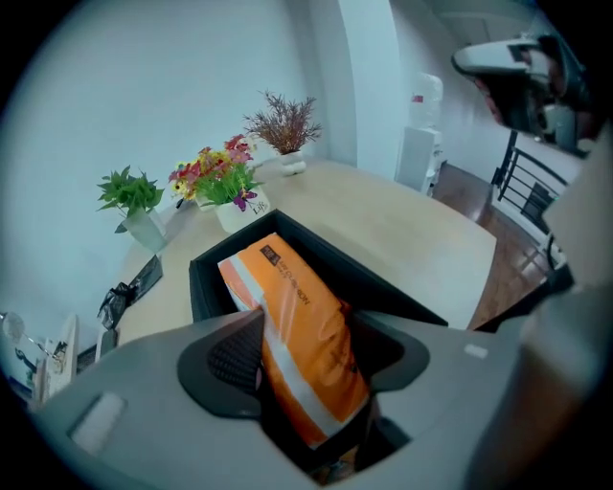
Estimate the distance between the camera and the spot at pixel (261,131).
38.4 cm
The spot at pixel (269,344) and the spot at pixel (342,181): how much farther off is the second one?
33.4 cm
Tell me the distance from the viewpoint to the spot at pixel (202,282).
11.8 cm
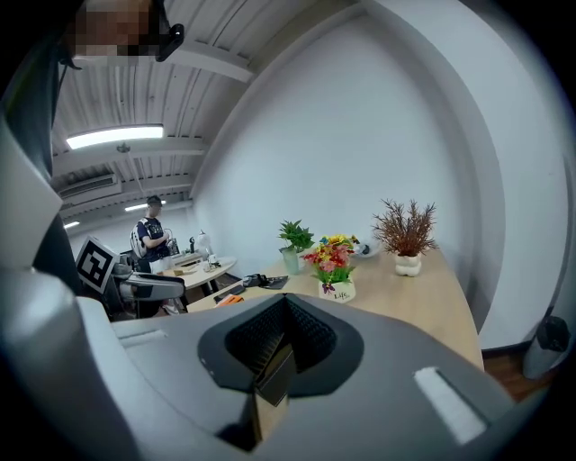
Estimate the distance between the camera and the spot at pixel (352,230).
90.1 cm
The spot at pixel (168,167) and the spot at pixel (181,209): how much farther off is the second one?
120.7 cm
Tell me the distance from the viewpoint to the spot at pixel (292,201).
117.5 cm
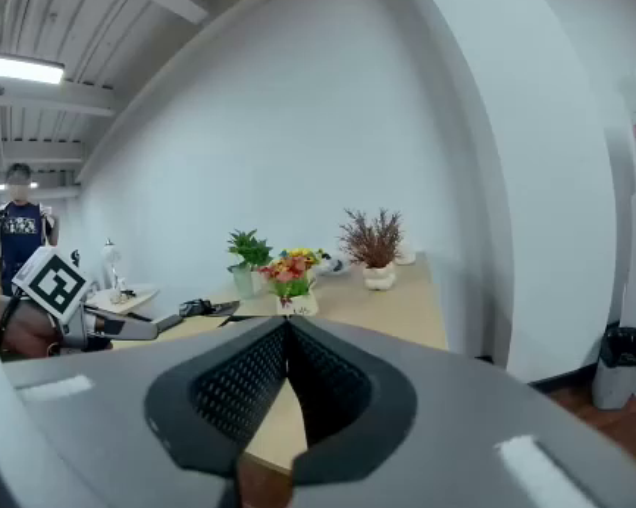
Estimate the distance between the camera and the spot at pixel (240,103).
114.8 cm
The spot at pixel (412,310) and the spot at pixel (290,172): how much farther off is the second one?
57.8 cm
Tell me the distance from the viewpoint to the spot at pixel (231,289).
107.4 cm
